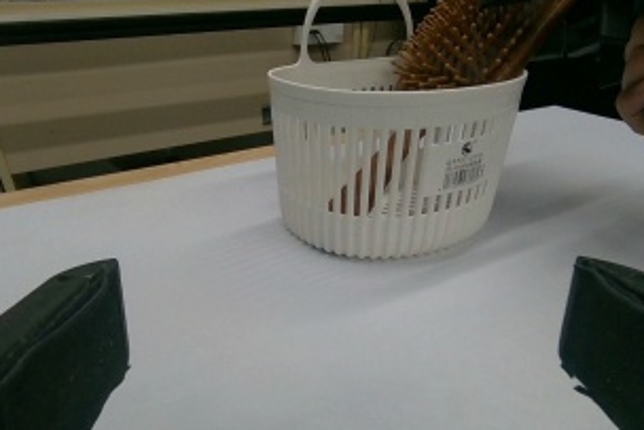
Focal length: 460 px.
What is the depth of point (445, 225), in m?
0.275
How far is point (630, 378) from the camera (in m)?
0.078
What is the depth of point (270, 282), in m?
0.266
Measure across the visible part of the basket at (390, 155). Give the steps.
True size ≈ 14.9 cm
Edge pixels: (271, 101), (496, 189)
Apparent size = √((496 − 271)² + (189 − 101)²) = 242 px
